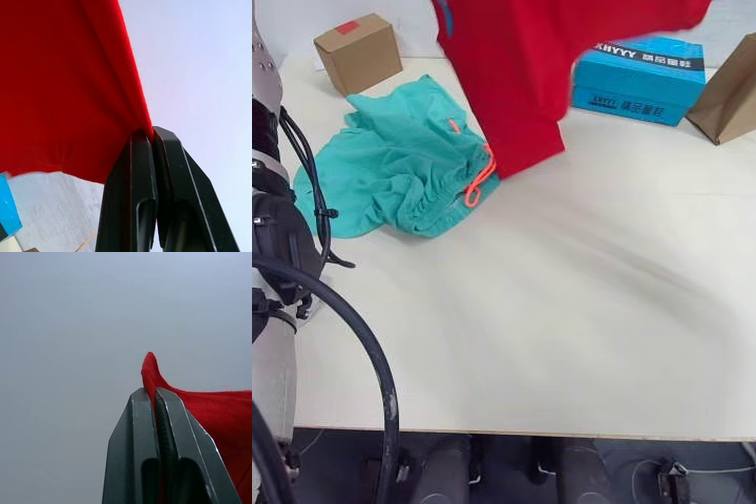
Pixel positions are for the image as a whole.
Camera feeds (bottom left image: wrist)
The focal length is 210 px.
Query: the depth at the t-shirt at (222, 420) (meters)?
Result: Looks like 0.094 m.
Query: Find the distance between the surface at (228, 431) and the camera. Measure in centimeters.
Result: About 9.4 cm from the camera.
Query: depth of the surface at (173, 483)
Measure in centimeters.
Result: It's roughly 6.3 cm from the lens.
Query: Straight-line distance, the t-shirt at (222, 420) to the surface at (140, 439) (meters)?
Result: About 0.050 m.
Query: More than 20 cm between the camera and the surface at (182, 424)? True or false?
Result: false
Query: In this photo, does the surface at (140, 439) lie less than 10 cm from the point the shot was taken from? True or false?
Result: true
